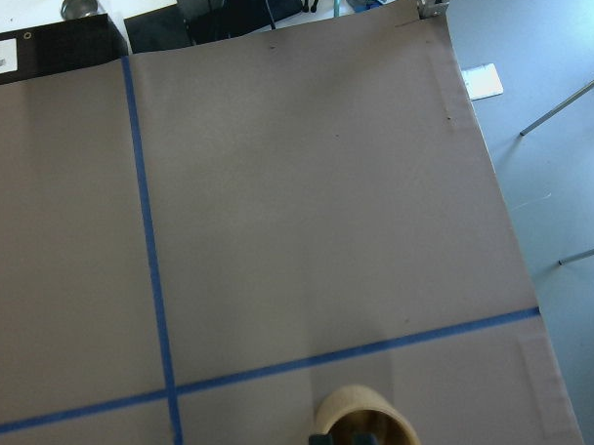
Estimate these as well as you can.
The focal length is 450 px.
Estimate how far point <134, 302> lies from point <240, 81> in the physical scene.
0.289m
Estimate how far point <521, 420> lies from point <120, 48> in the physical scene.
0.676m
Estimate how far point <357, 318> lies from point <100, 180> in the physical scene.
0.336m
